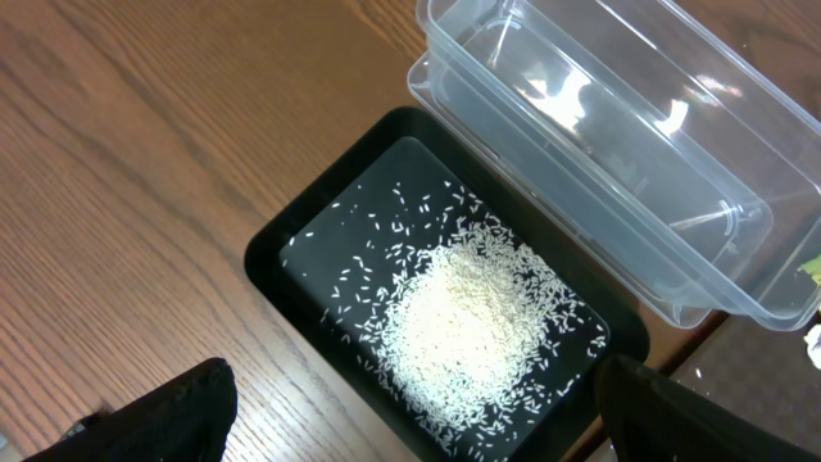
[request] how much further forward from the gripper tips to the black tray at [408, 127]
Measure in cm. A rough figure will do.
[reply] Approximately 29 cm
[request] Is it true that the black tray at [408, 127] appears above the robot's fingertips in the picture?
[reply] Yes
